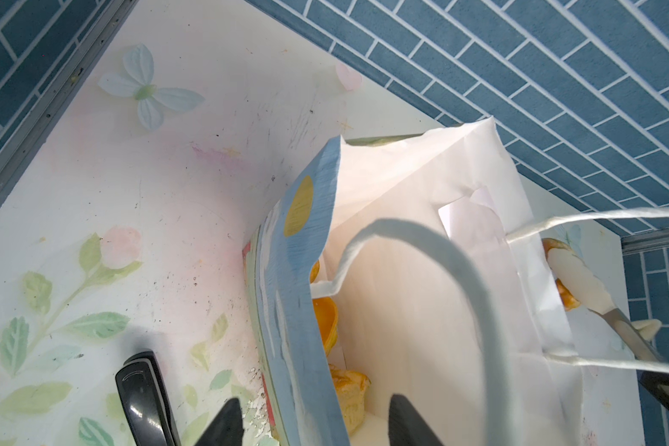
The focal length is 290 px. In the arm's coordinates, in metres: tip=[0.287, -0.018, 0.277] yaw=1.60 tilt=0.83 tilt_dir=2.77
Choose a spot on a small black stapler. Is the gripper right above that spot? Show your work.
Small black stapler: at (148, 415)
Spot straight below the gripper: (301, 404)
Gap right in the picture ≈ -0.063 m
Gap up in the picture ≈ -0.045 m
Picture right, in the arm's axes = (cos(yaw), sin(yaw)) = (cos(1.60), sin(1.60)) = (-0.029, 1.000)
Picture up, in the arm's axes = (-sin(yaw), cos(yaw)) = (-1.000, -0.029)
Move = gap right × picture right + gap up × picture up = -0.063 × (-0.029, 1.000) + (-0.045) × (-1.000, -0.029) = (0.047, -0.062) m
Target = tip + move = (0.287, -0.018) + (0.047, -0.062) = (0.334, -0.080) m
Length of the move = √(0.047² + (-0.062)²) = 0.078 m
Lined up (within 0.02 m)? 0.078 ≥ 0.02, so no
